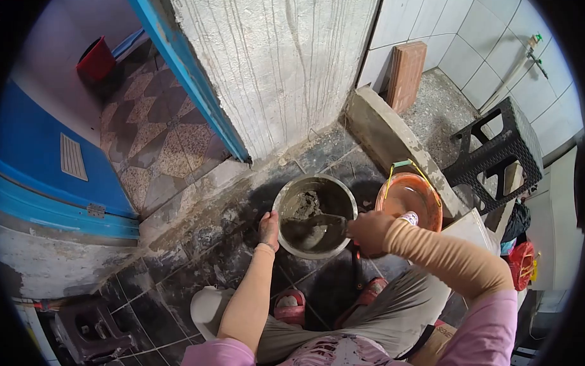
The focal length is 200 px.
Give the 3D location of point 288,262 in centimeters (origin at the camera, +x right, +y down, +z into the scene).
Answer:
(-1.6, 31.1, 72.3)

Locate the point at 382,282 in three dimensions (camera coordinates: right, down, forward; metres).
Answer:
(0.368, 0.403, 0.666)

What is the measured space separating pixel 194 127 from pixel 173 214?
44.4cm

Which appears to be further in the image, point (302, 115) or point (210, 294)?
point (302, 115)

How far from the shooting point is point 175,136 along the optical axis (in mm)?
857

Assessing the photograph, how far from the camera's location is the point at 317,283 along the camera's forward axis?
2.281 ft

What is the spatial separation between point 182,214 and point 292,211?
1.525ft

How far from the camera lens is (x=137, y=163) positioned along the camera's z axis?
32.59 inches

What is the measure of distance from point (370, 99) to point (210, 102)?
58.2cm

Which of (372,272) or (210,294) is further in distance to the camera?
(372,272)

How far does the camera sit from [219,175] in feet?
2.466

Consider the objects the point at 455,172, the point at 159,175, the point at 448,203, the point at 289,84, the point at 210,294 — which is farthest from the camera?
the point at 159,175

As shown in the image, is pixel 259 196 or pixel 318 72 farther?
pixel 259 196

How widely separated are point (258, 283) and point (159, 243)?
2.130 feet

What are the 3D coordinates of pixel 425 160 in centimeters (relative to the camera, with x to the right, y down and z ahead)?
(50.0, -8.4, 61.2)

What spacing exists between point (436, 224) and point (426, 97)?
30.23 inches

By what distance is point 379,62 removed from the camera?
0.589 metres

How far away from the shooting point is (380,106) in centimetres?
66.9

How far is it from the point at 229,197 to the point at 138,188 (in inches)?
20.60

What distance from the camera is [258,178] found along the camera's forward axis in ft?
2.695

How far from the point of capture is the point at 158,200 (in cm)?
76.5

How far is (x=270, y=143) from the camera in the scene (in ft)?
2.280

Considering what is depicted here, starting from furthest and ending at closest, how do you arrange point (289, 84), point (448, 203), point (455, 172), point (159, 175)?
point (159, 175) > point (455, 172) > point (448, 203) > point (289, 84)
